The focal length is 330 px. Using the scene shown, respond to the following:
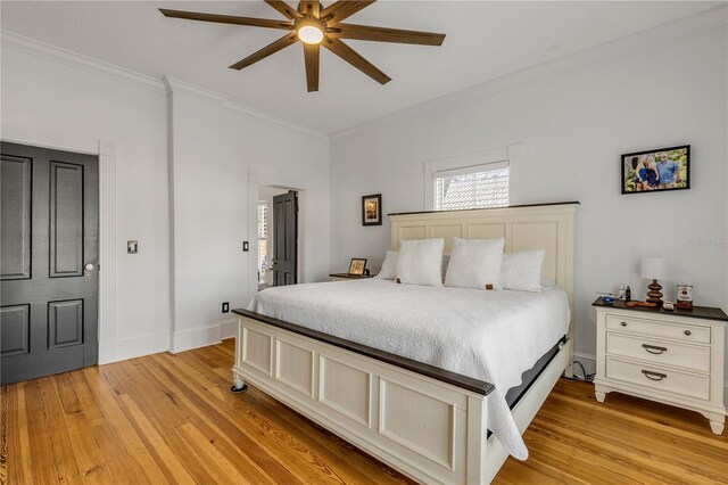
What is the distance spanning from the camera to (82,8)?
2441mm

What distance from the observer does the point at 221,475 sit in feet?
5.57

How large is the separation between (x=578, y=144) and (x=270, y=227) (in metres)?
6.31

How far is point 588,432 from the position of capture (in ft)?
6.91

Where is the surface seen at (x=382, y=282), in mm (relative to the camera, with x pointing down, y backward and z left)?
(405, -3326, -188)

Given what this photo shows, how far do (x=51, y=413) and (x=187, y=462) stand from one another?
1305 millimetres

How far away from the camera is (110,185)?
128 inches

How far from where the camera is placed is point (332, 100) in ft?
13.3

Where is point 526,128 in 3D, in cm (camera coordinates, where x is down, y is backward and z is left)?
(-116, -336, -164)

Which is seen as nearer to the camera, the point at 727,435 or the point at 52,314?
the point at 727,435

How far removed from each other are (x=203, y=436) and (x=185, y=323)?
1950mm

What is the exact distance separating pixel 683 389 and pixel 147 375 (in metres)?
4.15

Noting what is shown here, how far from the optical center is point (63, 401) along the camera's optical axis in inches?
97.7

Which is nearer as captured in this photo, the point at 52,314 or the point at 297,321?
the point at 297,321

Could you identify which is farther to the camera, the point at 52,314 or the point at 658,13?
the point at 52,314

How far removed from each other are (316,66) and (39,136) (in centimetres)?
254

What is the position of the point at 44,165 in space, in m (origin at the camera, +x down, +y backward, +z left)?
(-0.68, -2.94, 2.83)

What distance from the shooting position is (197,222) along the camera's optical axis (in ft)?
12.5

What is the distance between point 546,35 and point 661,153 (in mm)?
1313

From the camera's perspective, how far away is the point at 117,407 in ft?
7.87

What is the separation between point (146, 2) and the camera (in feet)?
7.79

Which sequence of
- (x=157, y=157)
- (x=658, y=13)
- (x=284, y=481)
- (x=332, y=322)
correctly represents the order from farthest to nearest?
(x=157, y=157) > (x=658, y=13) > (x=332, y=322) > (x=284, y=481)

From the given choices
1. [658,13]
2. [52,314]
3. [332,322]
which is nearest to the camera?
[332,322]
